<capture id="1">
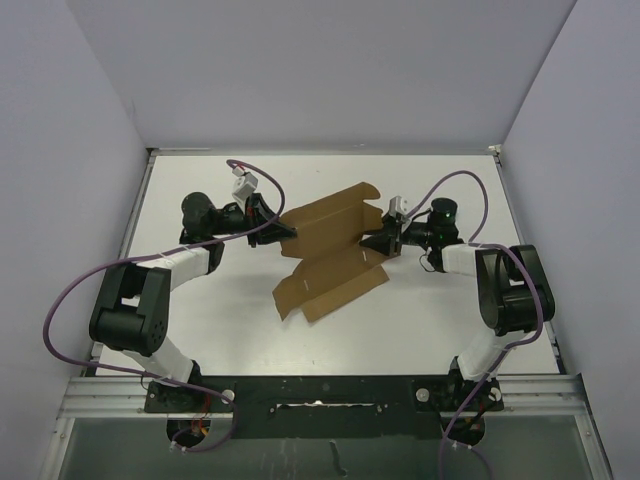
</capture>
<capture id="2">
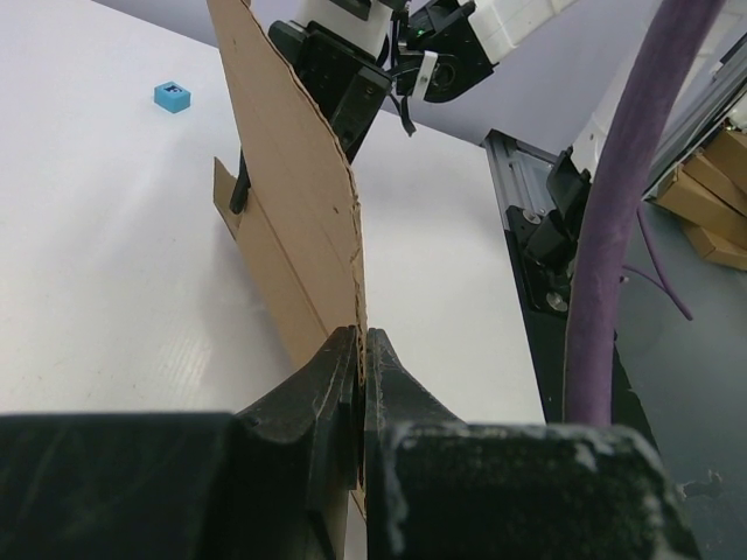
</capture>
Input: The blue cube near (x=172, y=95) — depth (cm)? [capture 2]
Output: 52.6 centimeters
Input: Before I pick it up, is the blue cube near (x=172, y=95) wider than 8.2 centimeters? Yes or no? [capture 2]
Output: no
